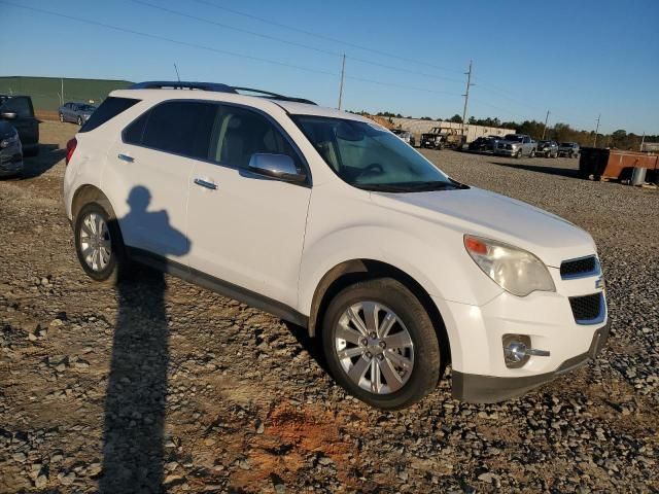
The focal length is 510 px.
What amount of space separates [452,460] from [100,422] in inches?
76.5

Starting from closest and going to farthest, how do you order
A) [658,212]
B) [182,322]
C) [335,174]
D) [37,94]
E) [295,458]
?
[295,458] < [335,174] < [182,322] < [658,212] < [37,94]

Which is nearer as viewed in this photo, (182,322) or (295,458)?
(295,458)

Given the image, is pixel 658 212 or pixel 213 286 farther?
pixel 658 212

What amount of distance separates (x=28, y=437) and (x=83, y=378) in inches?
24.7

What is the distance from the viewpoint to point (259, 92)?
4.38 m

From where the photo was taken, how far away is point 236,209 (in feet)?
11.8

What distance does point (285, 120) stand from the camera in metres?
3.60

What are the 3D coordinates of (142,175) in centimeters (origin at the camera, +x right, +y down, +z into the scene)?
(-157, -60, 424)

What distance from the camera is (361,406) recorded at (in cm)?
320

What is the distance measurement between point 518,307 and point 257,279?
68.6 inches

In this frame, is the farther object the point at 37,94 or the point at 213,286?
the point at 37,94

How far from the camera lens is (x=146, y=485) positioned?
7.70 ft

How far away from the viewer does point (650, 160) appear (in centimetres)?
2128

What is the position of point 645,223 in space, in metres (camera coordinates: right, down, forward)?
(7.22, -0.53, 11.55)

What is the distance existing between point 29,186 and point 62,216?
10.5 feet

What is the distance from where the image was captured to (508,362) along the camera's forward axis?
2.72m

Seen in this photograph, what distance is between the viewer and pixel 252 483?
8.01ft

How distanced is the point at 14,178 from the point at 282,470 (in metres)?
11.0

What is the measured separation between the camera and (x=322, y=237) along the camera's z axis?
3.20 metres

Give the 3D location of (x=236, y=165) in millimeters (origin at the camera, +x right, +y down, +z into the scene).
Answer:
(-688, -605, 3732)

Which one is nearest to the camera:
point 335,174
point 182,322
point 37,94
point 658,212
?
point 335,174

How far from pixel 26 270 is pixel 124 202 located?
1.64 metres
